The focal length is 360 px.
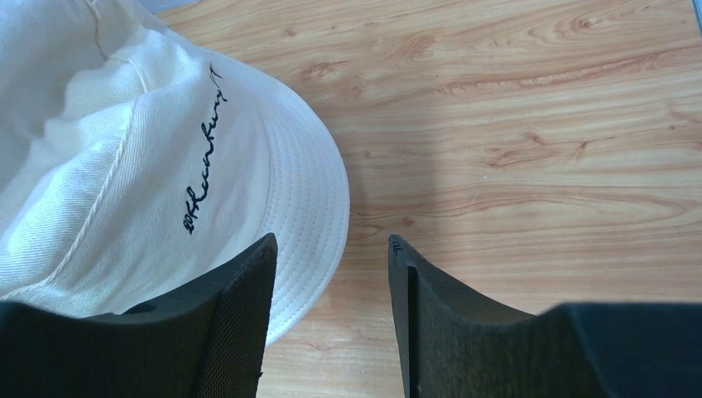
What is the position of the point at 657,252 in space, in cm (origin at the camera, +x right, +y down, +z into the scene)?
(24.8, 4.4, 28.2)

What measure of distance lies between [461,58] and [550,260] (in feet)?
0.708

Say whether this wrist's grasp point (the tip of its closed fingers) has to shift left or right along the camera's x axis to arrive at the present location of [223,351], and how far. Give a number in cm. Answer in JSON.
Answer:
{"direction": "left", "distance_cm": 2.3}

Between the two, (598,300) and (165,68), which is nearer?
(165,68)

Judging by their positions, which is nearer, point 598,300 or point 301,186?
point 301,186

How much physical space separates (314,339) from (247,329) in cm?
26.9

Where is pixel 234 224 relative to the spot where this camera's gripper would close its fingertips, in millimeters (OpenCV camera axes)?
(-58, -4, 53)

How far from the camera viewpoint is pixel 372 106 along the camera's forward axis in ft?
1.266

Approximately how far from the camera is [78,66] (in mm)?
154

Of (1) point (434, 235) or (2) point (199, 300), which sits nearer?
(2) point (199, 300)

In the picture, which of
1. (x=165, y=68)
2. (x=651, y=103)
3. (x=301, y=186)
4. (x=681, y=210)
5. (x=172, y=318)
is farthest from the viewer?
(x=651, y=103)

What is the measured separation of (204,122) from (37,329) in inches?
6.17

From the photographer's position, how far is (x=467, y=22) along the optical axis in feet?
1.229

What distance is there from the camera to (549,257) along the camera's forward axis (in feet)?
0.996

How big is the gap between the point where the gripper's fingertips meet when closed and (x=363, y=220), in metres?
0.213

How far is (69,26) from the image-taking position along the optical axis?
147 millimetres

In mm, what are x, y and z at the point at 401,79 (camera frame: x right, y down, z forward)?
(58, -127, 383)

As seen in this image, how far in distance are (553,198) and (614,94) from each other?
111mm

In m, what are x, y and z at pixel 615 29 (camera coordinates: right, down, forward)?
(0.250, -0.156, 0.329)

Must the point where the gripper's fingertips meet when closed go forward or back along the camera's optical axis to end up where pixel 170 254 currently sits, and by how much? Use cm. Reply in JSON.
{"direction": "forward", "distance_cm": 2.1}

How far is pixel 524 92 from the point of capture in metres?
0.341

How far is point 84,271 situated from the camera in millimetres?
140

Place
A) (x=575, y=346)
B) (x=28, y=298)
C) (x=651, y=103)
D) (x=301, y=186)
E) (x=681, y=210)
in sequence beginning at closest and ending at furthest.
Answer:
(x=575, y=346), (x=28, y=298), (x=301, y=186), (x=681, y=210), (x=651, y=103)

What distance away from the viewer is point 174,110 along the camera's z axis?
0.164 m

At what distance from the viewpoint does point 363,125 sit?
15.12 inches

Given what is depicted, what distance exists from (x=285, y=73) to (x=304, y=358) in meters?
0.320
